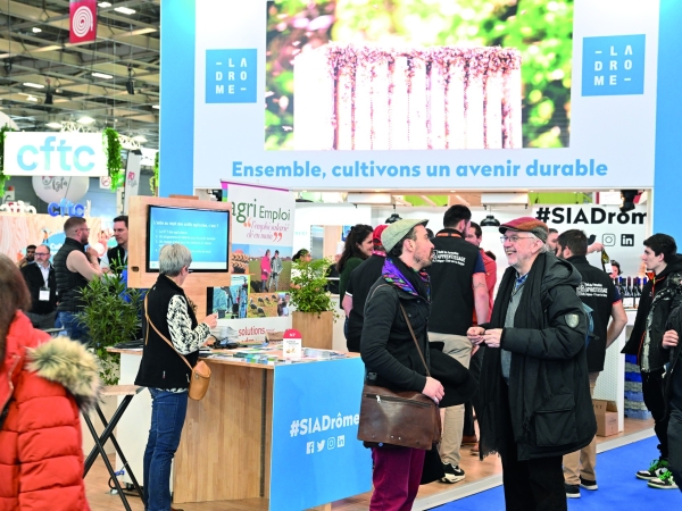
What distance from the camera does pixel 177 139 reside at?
804 centimetres

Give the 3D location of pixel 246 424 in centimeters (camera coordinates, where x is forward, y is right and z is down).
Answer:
(474, -54, 96)

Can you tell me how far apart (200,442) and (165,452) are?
0.71m

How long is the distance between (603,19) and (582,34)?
0.66 ft

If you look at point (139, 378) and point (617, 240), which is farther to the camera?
point (617, 240)

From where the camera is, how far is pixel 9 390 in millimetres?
1946

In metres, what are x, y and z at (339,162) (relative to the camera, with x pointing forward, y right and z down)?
(7.57, -0.02, -0.84)

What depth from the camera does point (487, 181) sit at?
731 cm

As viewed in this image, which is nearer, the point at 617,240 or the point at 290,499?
the point at 290,499

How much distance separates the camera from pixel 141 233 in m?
4.69

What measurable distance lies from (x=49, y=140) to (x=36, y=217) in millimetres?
5461

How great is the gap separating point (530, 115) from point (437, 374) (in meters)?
4.43

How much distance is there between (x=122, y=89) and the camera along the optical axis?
19219mm

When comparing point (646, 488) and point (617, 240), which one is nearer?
point (646, 488)

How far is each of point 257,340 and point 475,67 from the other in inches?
134

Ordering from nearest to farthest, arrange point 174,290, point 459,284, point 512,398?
point 512,398
point 174,290
point 459,284

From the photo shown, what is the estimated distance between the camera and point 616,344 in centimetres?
685

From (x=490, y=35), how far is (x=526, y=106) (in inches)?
27.1

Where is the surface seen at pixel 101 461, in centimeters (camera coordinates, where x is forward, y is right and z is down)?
(548, -158, 136)

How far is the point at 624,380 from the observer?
7.59 meters

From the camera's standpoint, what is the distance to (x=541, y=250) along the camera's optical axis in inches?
130

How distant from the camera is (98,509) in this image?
14.7 feet

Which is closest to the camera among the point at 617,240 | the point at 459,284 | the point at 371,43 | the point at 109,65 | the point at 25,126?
the point at 459,284
